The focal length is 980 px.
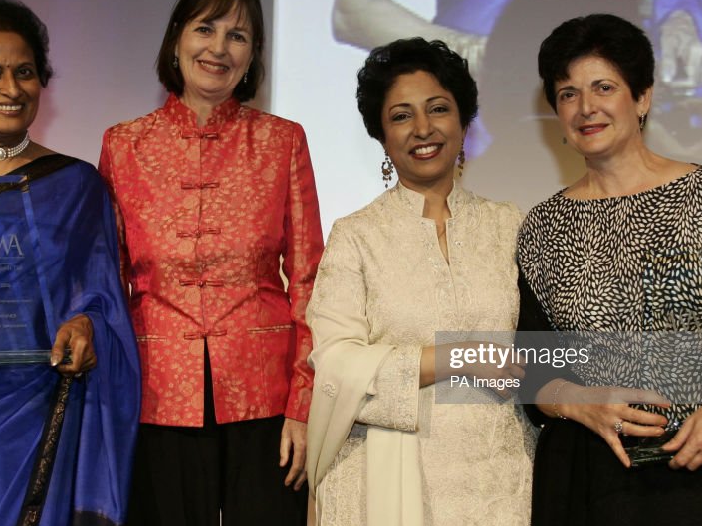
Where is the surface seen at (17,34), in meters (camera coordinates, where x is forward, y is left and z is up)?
(2.38, 0.82, 0.56)

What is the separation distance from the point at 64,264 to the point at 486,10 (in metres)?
1.63

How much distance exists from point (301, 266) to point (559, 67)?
2.49 ft

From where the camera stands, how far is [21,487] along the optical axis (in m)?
2.19

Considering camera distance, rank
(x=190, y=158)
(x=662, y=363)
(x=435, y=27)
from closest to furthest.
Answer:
(x=662, y=363) < (x=190, y=158) < (x=435, y=27)

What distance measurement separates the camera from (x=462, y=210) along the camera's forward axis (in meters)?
2.32

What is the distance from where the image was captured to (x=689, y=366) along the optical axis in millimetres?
1994

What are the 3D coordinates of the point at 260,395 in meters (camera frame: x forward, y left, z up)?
(2.28, 0.21, -0.31)

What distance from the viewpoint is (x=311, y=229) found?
2.40 meters

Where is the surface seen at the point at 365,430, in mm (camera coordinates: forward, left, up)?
(2192, -33, -375)

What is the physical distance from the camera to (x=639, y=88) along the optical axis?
2.17m

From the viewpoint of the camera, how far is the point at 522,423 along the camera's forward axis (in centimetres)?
220

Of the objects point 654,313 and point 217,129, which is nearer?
point 654,313

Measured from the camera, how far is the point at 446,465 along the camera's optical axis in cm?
212

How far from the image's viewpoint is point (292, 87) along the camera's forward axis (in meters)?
3.16

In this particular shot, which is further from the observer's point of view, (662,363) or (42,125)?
(42,125)

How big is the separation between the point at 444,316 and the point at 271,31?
141 cm

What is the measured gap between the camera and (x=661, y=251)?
202 cm

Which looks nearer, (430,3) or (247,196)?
(247,196)

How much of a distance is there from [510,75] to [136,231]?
4.63 ft

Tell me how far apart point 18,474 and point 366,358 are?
829 millimetres

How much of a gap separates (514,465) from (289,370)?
0.58 m

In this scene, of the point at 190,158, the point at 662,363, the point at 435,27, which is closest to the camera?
the point at 662,363
